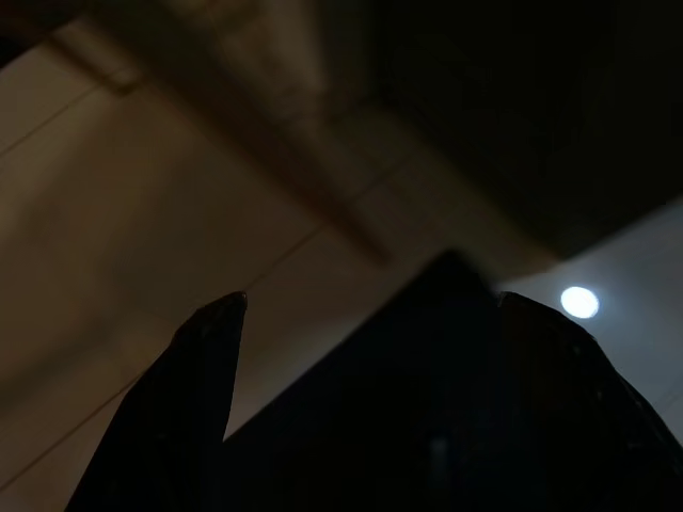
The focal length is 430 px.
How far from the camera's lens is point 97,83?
3.081ft

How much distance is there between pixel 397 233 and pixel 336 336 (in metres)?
0.22

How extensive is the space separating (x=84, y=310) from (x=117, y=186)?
25.5 centimetres

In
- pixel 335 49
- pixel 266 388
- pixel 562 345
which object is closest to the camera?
pixel 562 345

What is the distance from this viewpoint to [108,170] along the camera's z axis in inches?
34.49

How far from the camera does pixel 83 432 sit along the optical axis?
763 millimetres

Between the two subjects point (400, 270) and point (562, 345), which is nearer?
point (562, 345)

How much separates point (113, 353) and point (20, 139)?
1.780 ft

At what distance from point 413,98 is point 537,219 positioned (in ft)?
0.99

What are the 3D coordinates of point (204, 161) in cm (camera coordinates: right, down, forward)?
(-27.6, -19.3, 85.2)

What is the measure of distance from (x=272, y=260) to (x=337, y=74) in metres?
0.41

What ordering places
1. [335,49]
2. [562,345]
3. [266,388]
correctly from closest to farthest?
1. [562,345]
2. [266,388]
3. [335,49]

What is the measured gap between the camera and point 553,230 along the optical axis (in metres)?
0.72

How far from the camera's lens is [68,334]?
0.80m

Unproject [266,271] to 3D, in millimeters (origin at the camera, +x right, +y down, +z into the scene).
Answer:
(-141, 25, 793)

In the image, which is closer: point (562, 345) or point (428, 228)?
point (562, 345)

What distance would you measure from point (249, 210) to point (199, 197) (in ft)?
0.35

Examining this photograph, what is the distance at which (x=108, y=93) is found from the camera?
93.0 cm

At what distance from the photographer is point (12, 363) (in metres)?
0.81

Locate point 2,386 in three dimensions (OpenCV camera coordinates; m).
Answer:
(-0.642, 0.242, 0.799)

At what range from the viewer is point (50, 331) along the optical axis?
0.81 metres

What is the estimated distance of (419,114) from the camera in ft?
2.53

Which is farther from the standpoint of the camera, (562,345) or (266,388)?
(266,388)
